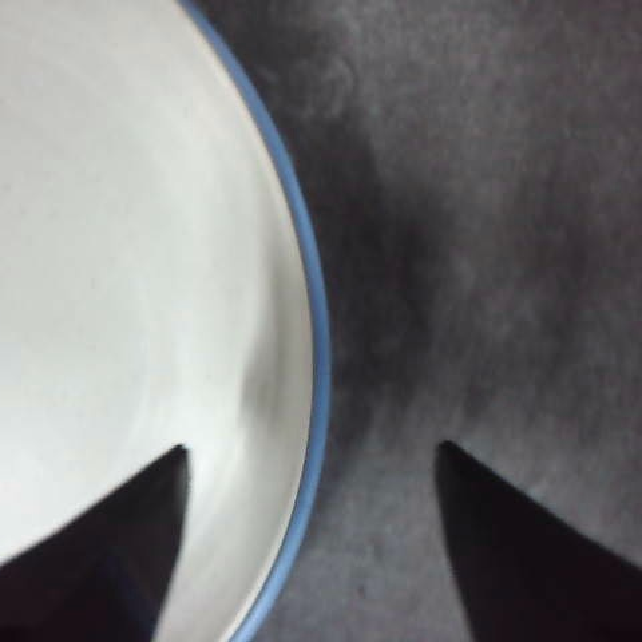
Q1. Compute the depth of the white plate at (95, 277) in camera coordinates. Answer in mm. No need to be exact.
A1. 151 millimeters

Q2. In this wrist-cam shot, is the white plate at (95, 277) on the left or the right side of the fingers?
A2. left

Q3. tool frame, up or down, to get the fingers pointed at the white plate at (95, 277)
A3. up

